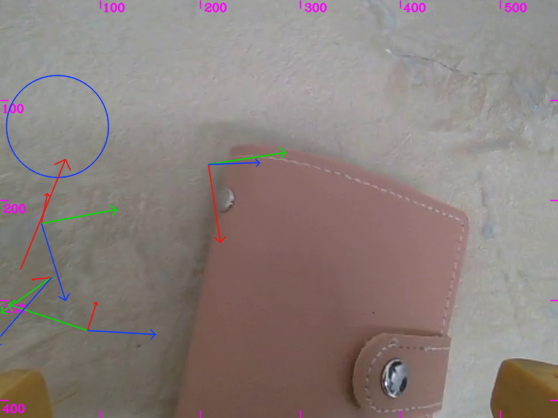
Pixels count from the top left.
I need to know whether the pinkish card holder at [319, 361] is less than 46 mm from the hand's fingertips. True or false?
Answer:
true
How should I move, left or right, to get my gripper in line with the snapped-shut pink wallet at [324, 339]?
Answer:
right
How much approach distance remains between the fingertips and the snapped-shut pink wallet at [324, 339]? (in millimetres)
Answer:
22 mm
